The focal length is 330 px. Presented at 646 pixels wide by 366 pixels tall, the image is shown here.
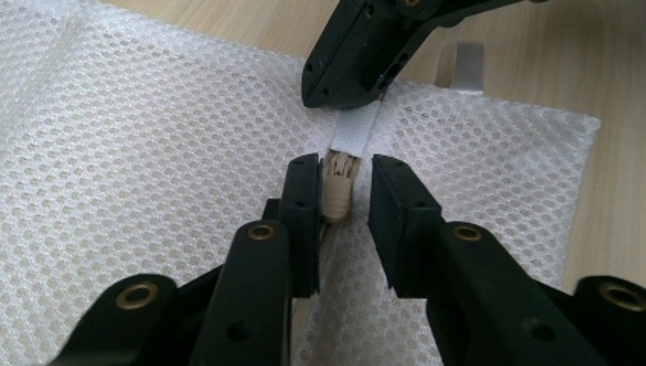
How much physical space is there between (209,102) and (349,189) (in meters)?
0.07

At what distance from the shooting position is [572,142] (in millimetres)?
122

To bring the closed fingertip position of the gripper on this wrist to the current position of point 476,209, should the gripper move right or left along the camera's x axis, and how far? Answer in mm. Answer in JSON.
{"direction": "right", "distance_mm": 42}

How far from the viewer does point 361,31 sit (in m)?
0.09

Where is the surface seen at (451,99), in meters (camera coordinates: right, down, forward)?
(0.049, -0.032, 0.126)

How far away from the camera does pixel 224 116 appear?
126 mm

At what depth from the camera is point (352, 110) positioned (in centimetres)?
12.5

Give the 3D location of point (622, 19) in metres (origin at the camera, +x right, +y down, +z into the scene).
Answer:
(0.140, -0.077, 0.154)

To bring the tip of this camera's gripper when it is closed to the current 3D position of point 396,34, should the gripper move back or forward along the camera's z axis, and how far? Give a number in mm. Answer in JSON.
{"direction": "back", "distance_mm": 23}

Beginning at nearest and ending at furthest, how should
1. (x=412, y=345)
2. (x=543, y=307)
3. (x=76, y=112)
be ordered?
1. (x=543, y=307)
2. (x=412, y=345)
3. (x=76, y=112)

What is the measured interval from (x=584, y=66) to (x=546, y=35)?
0.83 inches

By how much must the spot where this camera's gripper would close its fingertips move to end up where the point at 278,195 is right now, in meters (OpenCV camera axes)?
(-0.026, 0.002, 0.004)

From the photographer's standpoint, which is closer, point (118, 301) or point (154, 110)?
point (118, 301)

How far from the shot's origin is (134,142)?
0.395 ft

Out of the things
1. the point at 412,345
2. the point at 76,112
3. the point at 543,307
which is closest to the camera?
the point at 543,307

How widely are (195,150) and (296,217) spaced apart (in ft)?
0.23

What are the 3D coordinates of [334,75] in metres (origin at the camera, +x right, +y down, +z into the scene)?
(0.003, -0.033, 0.100)

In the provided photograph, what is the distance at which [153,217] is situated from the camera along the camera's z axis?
111mm

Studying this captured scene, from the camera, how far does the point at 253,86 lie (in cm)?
12.9

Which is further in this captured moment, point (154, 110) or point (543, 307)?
point (154, 110)

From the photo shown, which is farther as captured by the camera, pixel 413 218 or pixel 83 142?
pixel 83 142

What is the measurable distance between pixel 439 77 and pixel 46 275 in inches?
6.20

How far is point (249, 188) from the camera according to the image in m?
0.12

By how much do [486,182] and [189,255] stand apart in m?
0.10

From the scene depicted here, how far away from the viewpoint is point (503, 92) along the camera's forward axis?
0.446ft

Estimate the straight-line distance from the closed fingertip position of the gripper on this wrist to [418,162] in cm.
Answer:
2.6
